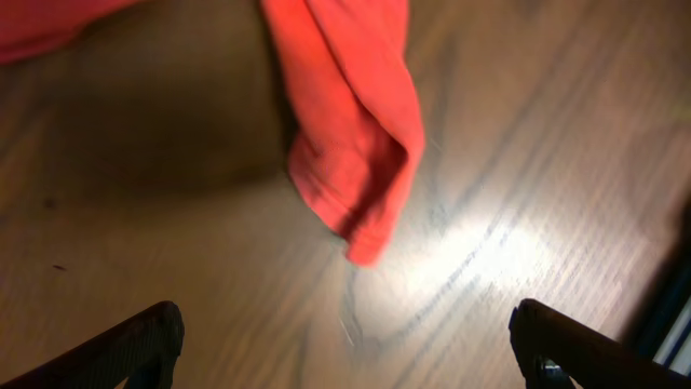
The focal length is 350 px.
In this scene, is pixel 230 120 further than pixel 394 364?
No

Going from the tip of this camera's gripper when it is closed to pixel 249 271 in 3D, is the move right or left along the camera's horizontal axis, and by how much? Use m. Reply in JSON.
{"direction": "left", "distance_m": 0.058}

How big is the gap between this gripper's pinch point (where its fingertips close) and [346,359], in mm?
145

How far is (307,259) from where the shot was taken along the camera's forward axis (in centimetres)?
21.2

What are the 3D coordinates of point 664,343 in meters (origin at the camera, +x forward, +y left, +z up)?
(0.228, -0.207, -0.097)

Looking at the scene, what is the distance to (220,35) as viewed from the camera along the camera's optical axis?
194mm

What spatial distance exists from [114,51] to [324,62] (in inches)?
4.52

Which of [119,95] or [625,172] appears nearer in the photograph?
[119,95]

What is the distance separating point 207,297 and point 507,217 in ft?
0.626

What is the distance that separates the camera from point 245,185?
204mm

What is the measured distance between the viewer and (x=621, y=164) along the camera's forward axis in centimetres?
22.1

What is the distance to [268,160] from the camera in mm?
204

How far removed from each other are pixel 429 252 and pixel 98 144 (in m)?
0.202

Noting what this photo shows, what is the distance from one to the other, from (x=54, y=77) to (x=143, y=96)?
4.7 cm

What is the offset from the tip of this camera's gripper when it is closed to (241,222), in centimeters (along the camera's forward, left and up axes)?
(11.1, 6.2, 1.8)

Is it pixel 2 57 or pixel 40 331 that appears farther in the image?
pixel 40 331

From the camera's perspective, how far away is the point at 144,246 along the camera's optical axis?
20.4cm

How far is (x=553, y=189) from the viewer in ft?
0.719

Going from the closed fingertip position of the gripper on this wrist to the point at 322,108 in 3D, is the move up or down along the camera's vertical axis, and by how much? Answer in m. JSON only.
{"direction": "up", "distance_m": 0.083}

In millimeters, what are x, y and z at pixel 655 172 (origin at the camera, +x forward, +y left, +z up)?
(223, -198, 15)

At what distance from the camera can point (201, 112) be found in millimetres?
198

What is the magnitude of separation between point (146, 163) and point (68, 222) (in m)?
0.056

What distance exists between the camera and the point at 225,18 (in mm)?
193

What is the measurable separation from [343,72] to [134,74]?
0.381 ft

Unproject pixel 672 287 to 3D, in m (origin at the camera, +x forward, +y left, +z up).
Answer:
(0.232, -0.216, -0.062)
